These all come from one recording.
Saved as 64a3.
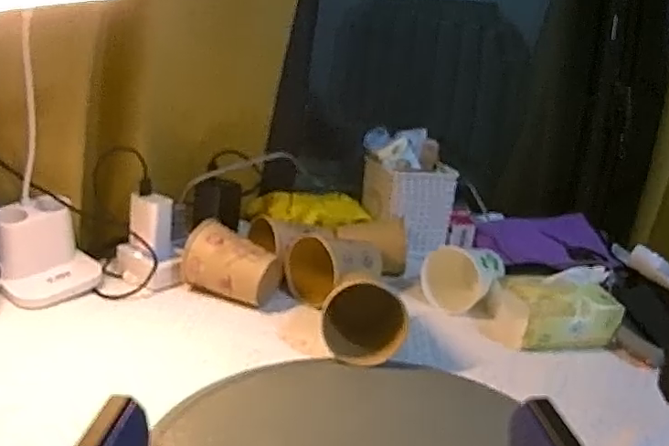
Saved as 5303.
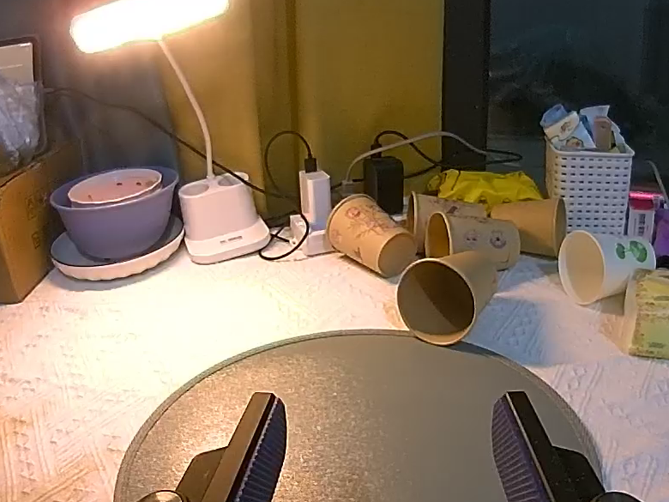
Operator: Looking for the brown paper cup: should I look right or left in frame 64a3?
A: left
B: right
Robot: A
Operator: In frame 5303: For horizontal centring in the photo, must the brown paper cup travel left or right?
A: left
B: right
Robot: A
